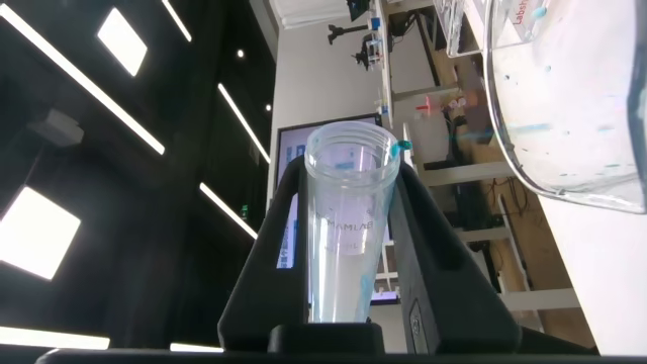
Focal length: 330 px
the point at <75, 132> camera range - 3.23 m
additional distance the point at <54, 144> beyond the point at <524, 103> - 2.92 m
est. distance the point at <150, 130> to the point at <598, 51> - 4.72 m
